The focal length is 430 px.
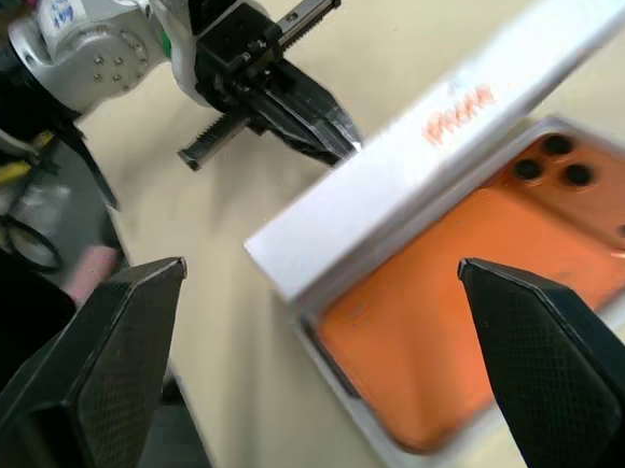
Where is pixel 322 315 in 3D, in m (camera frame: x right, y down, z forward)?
(0.005, 0.040, 0.206)

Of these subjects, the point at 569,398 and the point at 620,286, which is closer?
the point at 569,398

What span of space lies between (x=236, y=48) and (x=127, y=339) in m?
0.187

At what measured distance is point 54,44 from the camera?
24.4cm

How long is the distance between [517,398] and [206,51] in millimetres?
211

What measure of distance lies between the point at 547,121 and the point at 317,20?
0.431ft

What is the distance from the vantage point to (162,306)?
3.38 inches

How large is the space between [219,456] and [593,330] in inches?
7.43

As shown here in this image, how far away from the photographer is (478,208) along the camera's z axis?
214 millimetres

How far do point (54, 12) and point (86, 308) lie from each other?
0.833ft

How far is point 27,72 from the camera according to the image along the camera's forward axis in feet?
0.844

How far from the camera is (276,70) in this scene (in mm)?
226

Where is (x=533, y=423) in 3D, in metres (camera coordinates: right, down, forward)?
(0.038, 0.033, 0.074)

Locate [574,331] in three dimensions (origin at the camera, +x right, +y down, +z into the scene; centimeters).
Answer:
(4.0, 1.5, 6.6)

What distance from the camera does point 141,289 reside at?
0.075m

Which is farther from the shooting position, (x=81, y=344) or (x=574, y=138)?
(x=574, y=138)

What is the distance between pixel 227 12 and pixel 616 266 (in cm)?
21.9

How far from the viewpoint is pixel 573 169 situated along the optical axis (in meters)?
0.206

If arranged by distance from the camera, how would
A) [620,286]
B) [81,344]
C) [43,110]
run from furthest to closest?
1. [43,110]
2. [620,286]
3. [81,344]

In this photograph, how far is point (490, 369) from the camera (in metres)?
0.091

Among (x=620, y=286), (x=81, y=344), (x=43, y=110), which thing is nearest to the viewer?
(x=81, y=344)

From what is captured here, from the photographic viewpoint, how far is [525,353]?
0.076m
